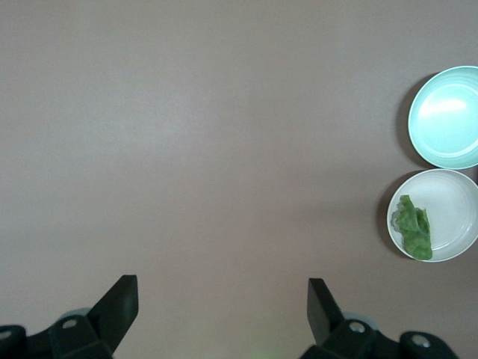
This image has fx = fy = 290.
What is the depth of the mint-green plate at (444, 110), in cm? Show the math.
Physical size ~ 18.7 cm
Edges: (443, 71), (443, 167)
Size in pixels = 167 - 71 = 96 px
Distance from the camera = focal length * physical size / size in pixels = 290 * 18.7 / 96 = 56.5 cm
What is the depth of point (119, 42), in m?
0.583
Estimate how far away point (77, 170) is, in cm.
62.6
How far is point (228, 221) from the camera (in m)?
0.631
